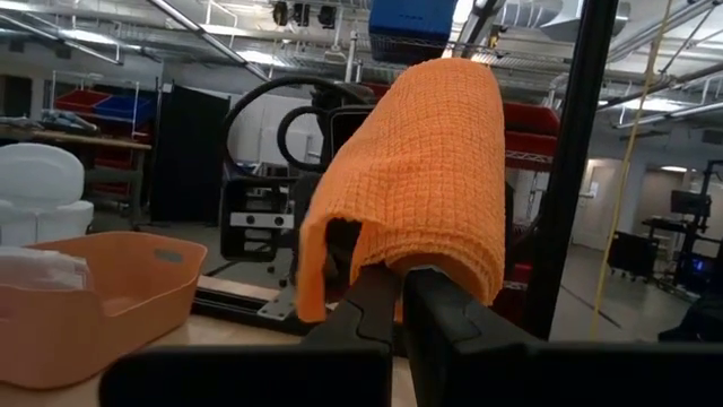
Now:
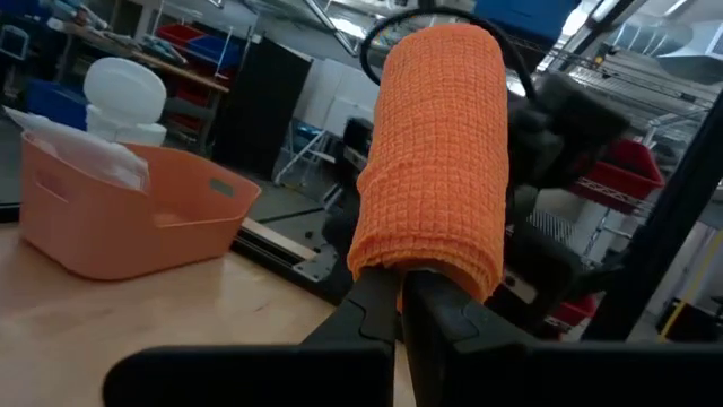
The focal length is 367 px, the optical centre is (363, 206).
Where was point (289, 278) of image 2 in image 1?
[256, 324]
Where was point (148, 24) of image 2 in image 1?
[43, 98]
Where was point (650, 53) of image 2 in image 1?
[533, 25]
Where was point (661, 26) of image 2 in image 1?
[535, 1]
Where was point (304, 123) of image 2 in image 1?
[238, 160]
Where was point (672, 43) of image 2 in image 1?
[548, 13]
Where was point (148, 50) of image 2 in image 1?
[51, 126]
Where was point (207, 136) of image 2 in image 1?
[139, 197]
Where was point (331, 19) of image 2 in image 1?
[239, 53]
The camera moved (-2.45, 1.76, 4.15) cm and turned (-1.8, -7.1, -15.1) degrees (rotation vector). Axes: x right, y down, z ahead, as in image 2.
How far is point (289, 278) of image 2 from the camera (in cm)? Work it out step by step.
Same point in image 1: (256, 324)
Lens distortion: small
With the camera's turn undone = (256, 324) rotated by (1.8, 7.1, 15.1) degrees = (280, 283)
Parallax in x = 280 - 289 = -9 px, too small to triangulate
Depth ~ 59.7 cm
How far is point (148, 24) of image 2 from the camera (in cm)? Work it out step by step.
Same point in image 1: (43, 98)
Lens distortion: small
With the camera's turn undone = (43, 98) rotated by (1.8, 7.1, 15.1) degrees = (148, 27)
Parallax in y = 27 - 24 = 3 px, too small to triangulate
Depth ~ 430.1 cm
